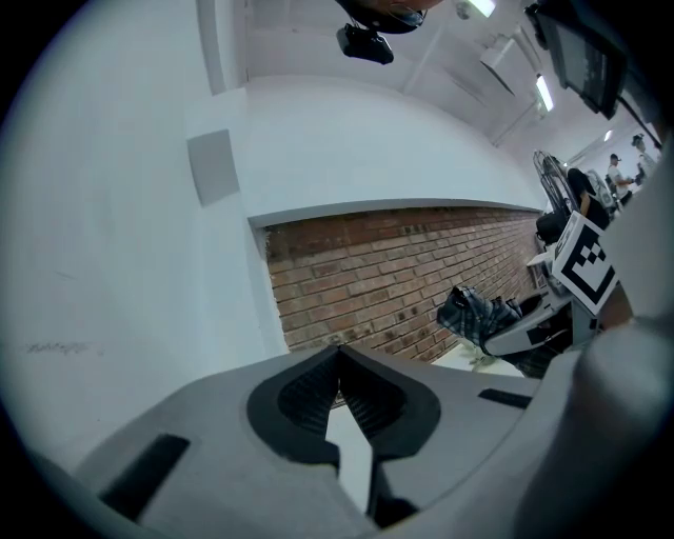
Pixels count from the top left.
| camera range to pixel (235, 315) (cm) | 37.9 |
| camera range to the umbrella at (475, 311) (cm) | 16.8 |
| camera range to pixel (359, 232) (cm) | 76.3 |
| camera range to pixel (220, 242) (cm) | 41.8 |
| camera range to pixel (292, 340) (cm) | 57.7 |
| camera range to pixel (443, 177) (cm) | 83.0 |
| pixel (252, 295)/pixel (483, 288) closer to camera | pixel (252, 295) |
